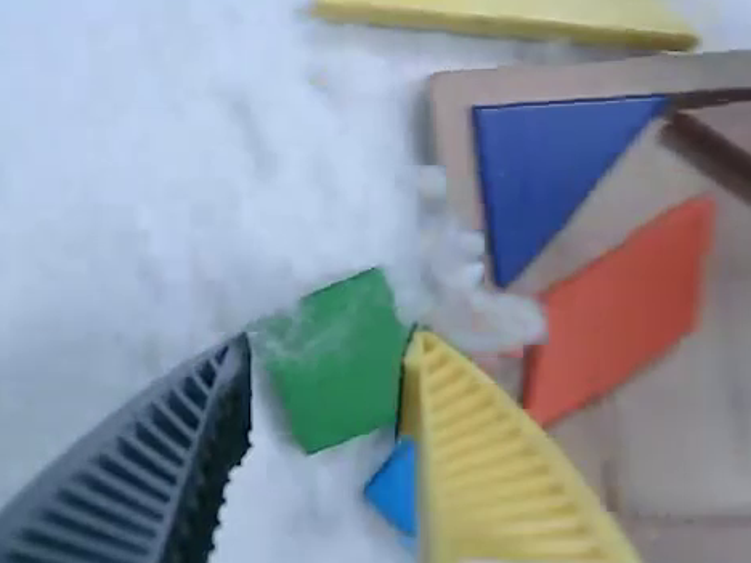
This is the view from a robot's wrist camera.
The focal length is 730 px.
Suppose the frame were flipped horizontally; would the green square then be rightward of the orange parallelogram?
yes
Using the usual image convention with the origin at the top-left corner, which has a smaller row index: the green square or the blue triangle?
the blue triangle
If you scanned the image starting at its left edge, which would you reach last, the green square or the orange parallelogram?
the orange parallelogram
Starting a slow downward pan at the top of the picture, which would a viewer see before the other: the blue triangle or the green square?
the blue triangle
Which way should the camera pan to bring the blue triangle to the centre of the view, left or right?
right
